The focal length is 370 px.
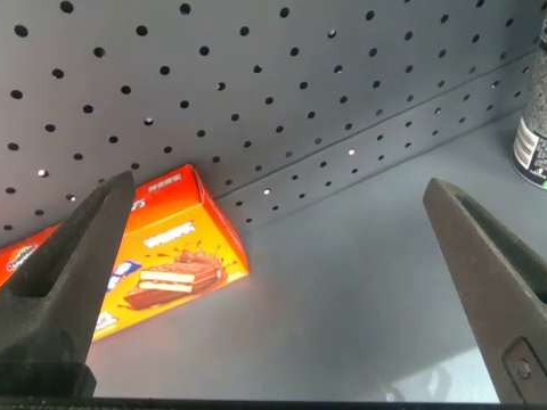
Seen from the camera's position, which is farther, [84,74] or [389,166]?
[389,166]

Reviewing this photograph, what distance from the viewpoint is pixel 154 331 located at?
0.976 feet

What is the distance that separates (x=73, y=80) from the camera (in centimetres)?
19.4

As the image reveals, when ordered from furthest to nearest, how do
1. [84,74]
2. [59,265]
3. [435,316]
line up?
[435,316] → [84,74] → [59,265]

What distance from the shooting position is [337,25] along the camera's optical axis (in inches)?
8.93

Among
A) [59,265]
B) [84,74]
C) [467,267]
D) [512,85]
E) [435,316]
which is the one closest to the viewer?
[59,265]

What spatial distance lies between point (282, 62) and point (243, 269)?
0.156 meters

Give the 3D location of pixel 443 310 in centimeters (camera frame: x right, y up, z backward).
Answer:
(11.4, -7.1, -25.6)

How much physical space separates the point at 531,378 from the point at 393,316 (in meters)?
0.186

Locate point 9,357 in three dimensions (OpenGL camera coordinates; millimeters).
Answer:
(-48, -28, -64)

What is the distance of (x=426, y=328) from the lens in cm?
25.1

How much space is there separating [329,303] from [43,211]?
0.697 feet

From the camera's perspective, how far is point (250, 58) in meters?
0.222

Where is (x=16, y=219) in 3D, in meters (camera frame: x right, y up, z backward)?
(-0.174, -0.010, -0.242)

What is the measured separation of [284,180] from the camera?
0.995 ft

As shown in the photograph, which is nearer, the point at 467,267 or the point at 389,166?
the point at 467,267

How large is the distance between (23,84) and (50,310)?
6.39 inches

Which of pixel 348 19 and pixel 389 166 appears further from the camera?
pixel 389 166

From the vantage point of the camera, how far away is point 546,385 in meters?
0.078

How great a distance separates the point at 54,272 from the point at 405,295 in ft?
0.783

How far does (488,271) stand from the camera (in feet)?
0.313

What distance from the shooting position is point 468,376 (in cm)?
22.9

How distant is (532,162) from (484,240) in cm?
23.1
